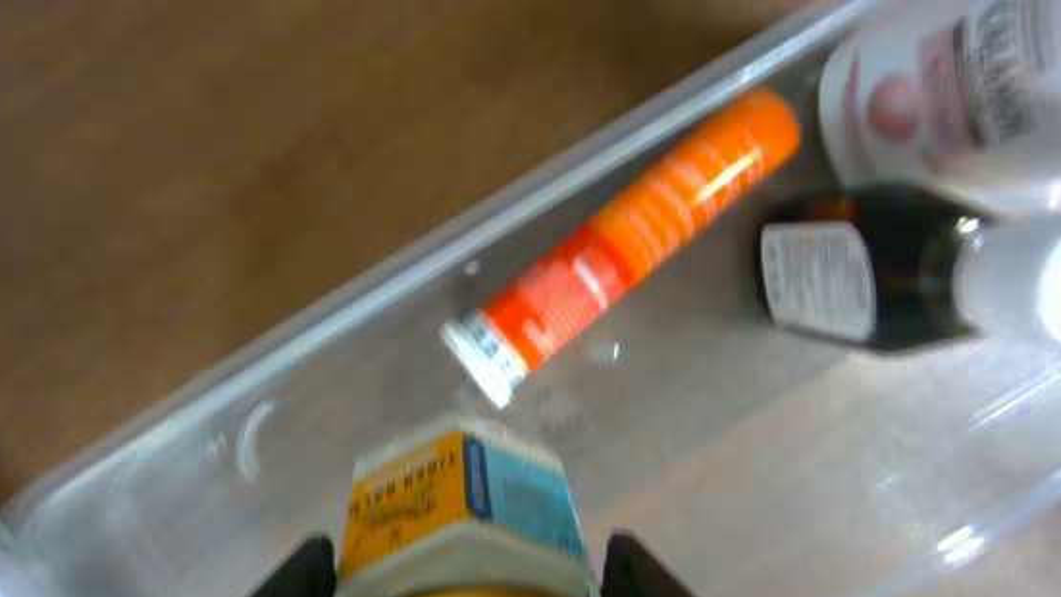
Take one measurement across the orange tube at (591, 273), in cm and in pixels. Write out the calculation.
Actual size ≈ 14.5 cm
Opposite edges: (468, 370), (794, 116)
Apparent size = √((794 - 468)² + (370 - 116)²) = 413 px
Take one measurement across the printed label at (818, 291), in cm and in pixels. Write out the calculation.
Actual size ≈ 3.7 cm
Opposite edges: (818, 222), (818, 332)
Apparent size = 332 - 222 = 110 px
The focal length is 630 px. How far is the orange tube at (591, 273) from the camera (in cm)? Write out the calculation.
Distance from the camera = focal length · actual size / apparent size = 630 · 14.5 / 413 = 22.1 cm
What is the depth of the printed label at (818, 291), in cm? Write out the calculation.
Distance from the camera = focal length · actual size / apparent size = 630 · 3.7 / 110 = 21.2 cm
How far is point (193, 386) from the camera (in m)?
0.236
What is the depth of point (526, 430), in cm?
24.6
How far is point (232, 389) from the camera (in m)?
0.237
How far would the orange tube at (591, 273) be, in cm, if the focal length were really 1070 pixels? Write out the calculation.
Distance from the camera = focal length · actual size / apparent size = 1070 · 14.5 / 413 = 37.6 cm
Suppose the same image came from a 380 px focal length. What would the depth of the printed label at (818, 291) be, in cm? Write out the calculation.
Distance from the camera = focal length · actual size / apparent size = 380 · 3.7 / 110 = 12.8 cm
